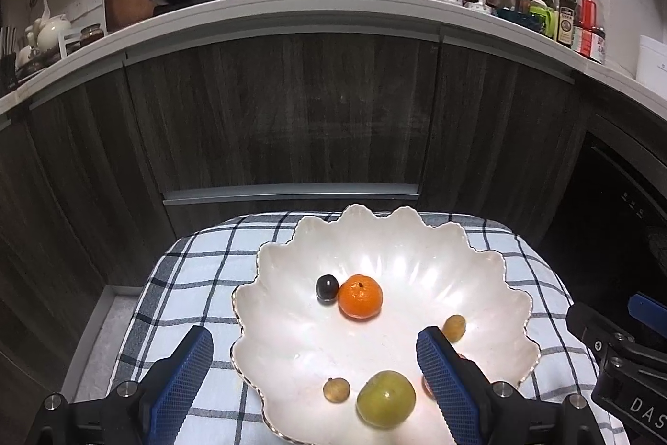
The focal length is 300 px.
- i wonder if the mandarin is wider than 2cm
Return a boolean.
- true
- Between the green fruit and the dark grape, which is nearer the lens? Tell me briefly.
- the green fruit
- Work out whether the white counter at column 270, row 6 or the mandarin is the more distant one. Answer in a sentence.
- The farther one is the white counter.
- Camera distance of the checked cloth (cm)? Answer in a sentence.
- The checked cloth sits about 36.3cm away.
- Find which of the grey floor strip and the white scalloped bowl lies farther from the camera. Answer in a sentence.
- It's the grey floor strip.
